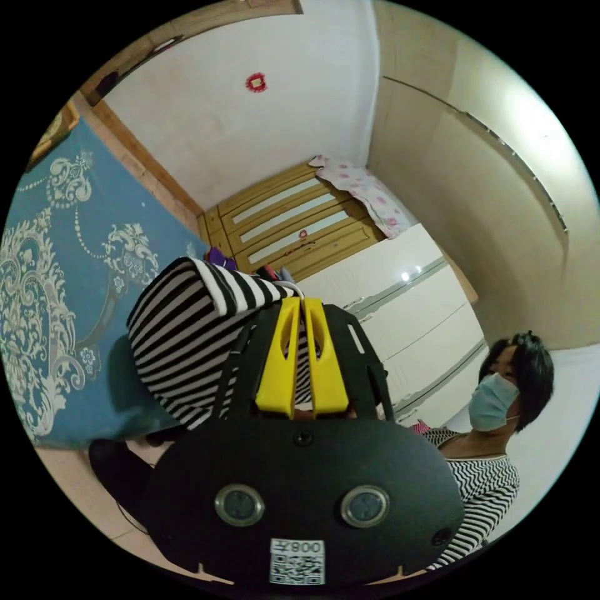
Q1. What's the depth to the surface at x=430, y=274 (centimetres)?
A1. 168.3 cm or so.

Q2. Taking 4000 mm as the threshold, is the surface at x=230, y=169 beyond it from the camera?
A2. no

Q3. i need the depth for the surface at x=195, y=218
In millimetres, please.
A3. Approximately 2360 mm.

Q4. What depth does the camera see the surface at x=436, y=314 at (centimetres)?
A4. Estimated at 159.9 cm.

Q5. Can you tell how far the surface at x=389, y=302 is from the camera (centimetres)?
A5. Close to 169.8 cm.

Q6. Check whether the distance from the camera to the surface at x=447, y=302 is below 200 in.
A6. yes

